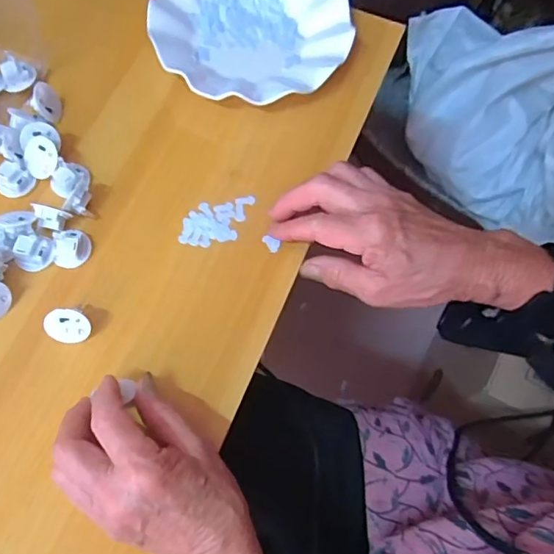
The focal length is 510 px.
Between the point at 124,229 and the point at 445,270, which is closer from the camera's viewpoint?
the point at 445,270

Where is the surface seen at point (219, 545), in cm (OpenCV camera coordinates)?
(-3.4, 15.2, 27.1)

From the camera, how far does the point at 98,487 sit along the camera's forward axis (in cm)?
26.5

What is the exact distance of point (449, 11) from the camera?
0.992 metres

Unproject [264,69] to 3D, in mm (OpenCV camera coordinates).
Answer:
(-20, -188, 508)

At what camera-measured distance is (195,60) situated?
0.491 metres

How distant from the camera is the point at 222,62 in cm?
50.5

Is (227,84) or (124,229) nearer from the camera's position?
(124,229)

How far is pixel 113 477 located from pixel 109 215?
227 millimetres

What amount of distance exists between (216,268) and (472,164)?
2.162 feet

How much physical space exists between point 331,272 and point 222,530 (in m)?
0.203

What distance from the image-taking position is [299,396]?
18.72 inches

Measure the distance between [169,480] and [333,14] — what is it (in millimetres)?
458

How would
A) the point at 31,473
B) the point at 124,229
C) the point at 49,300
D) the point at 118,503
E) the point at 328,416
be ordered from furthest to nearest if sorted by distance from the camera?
the point at 328,416
the point at 124,229
the point at 49,300
the point at 31,473
the point at 118,503

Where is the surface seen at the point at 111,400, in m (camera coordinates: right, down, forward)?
(-0.104, 0.077, 0.296)

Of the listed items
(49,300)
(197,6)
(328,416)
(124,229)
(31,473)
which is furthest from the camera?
(197,6)

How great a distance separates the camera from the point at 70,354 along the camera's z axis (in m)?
0.353

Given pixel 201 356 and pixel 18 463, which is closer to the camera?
pixel 18 463

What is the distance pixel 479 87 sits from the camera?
93.6 cm

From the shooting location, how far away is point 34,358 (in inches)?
13.60

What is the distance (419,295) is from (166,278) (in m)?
0.182

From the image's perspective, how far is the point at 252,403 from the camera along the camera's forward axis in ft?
1.467
